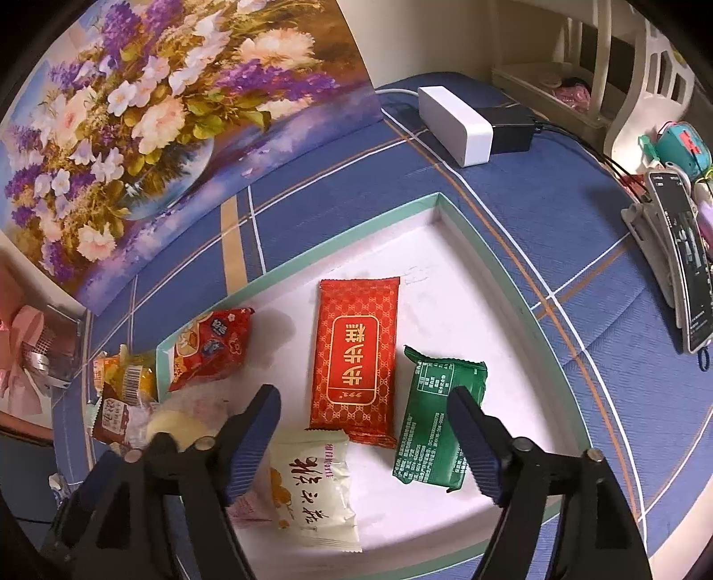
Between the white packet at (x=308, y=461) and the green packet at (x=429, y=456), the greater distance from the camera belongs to the white packet.
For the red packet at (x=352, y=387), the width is 5.4cm.
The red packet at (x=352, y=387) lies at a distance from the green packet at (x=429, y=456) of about 6.5cm.
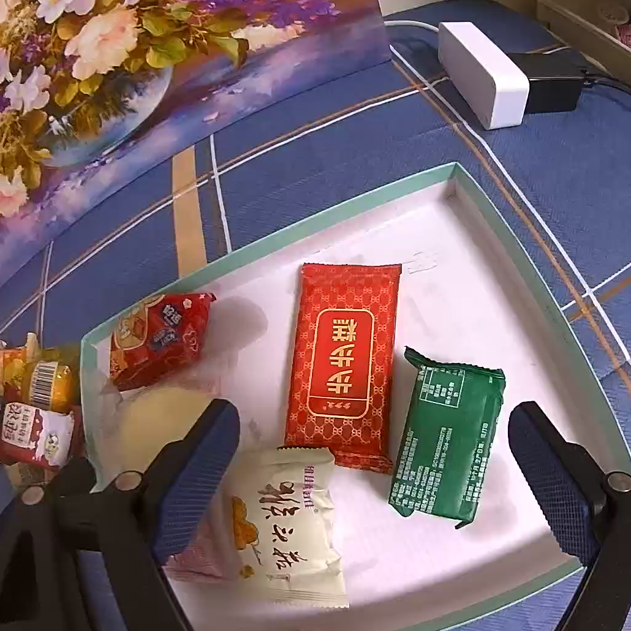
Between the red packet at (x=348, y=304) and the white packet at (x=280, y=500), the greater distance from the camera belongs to the red packet.
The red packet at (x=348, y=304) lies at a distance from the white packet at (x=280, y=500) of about 11.3cm.
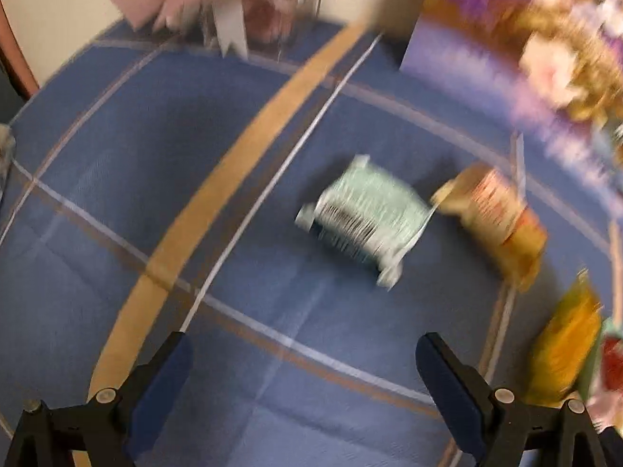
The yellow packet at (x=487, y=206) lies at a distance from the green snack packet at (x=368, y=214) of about 8.7cm.
